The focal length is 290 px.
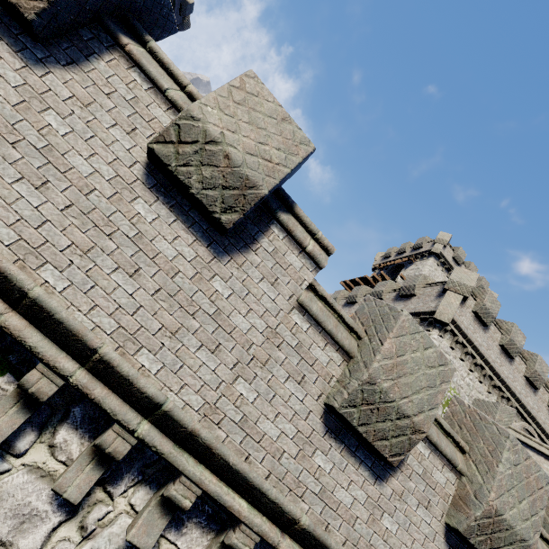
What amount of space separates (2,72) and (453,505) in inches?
335

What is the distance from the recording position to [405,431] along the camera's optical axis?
4034 millimetres

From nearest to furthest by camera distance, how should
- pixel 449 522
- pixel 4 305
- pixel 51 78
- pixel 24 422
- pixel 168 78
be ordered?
1. pixel 4 305
2. pixel 24 422
3. pixel 51 78
4. pixel 168 78
5. pixel 449 522

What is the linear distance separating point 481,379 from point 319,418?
18.3m

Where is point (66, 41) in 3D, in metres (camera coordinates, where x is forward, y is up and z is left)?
(3.47, 2.78, 2.49)

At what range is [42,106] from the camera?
3.24m

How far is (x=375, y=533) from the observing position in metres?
4.06

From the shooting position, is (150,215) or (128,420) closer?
(128,420)

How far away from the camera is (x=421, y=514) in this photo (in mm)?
4443

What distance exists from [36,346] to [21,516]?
5.88 ft

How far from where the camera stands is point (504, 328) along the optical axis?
18698 millimetres

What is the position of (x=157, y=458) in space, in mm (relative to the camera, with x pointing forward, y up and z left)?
(3559, -2303, 1470)

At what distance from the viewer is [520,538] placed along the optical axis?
4.55 meters

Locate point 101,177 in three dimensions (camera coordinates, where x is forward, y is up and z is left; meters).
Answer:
(3.36, 1.13, 2.03)

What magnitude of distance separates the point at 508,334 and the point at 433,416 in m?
18.7

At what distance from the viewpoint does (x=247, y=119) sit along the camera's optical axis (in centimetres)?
371

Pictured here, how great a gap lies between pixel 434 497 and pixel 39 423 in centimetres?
570

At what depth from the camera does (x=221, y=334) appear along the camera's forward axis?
3624 millimetres

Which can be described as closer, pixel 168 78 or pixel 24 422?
pixel 24 422

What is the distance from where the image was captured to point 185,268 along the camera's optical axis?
3.58 m

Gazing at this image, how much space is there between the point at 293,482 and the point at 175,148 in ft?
14.6

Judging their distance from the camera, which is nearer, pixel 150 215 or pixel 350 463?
pixel 150 215

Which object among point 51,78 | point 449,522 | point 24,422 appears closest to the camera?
point 24,422
